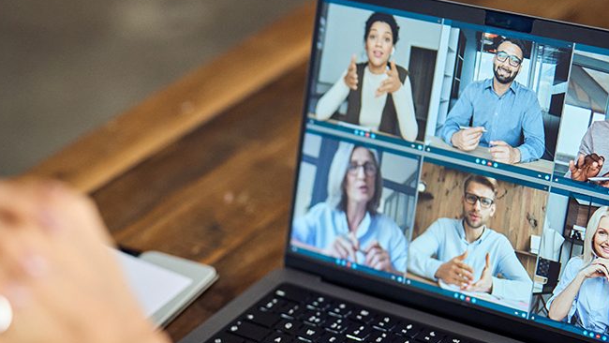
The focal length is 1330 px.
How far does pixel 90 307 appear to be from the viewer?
76cm

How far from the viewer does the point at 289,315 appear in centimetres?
111

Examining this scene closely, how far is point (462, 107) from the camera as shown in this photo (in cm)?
106

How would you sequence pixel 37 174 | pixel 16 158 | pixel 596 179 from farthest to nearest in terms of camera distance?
pixel 16 158
pixel 37 174
pixel 596 179

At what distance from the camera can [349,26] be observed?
3.64 ft

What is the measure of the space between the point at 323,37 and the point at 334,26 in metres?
0.01

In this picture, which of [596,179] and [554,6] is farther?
[554,6]

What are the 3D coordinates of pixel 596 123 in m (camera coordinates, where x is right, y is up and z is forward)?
(0.21, 0.04, 1.01)

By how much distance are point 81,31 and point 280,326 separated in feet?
9.28

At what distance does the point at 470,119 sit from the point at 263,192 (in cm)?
33

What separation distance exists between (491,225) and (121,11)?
299 cm

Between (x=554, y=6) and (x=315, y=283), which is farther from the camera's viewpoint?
(x=554, y=6)

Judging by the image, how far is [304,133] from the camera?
3.73ft

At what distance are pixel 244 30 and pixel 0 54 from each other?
684mm

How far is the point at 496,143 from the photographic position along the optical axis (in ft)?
3.44

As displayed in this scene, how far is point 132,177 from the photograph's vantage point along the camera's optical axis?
1376 mm

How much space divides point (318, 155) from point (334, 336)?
158 mm

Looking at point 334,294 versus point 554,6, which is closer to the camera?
point 334,294

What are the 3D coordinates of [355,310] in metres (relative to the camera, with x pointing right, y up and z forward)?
(0.04, -0.11, 1.10)

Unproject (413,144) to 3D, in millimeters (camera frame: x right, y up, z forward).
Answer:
(87, 21, 1086)

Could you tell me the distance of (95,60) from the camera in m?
3.67

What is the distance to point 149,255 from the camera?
1.23 meters

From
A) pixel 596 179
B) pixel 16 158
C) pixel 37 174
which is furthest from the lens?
pixel 16 158
